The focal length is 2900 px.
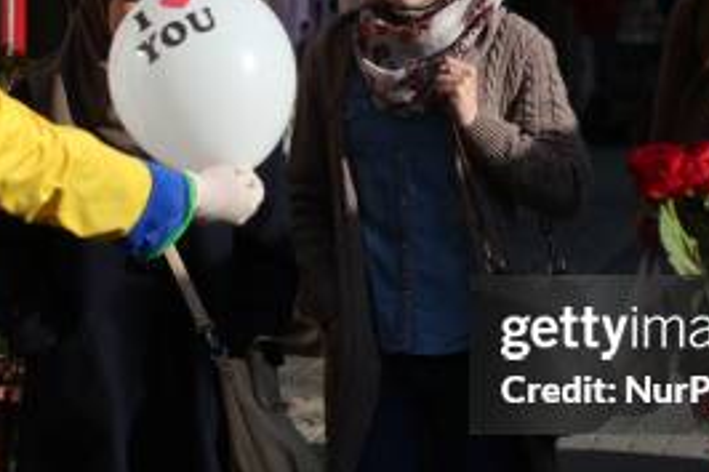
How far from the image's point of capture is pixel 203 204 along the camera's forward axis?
3906mm

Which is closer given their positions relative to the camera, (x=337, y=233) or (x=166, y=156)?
(x=166, y=156)

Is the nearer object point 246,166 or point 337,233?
point 246,166

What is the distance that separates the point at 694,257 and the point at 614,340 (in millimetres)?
428

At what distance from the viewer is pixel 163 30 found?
4.28 meters

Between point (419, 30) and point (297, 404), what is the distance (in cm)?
480

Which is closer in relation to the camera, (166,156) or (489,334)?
(166,156)

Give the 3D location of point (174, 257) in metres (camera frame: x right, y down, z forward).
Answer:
(-0.30, 0.04, 4.91)

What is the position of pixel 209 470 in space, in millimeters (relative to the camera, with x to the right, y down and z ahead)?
(-248, 401, 4961)

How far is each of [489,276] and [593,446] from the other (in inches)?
159

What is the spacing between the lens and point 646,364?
661 centimetres

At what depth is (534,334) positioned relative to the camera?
5149 mm

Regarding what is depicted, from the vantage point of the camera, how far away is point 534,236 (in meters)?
5.47

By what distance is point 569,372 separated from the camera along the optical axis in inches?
205

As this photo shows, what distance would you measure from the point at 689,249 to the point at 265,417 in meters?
1.29

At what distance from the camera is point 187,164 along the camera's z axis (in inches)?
163

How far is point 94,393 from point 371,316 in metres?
0.59

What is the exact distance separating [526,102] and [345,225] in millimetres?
398

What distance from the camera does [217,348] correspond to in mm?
4944

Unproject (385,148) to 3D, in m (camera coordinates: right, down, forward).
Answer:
(0.06, -0.16, 5.30)

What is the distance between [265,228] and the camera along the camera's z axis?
5.01 meters
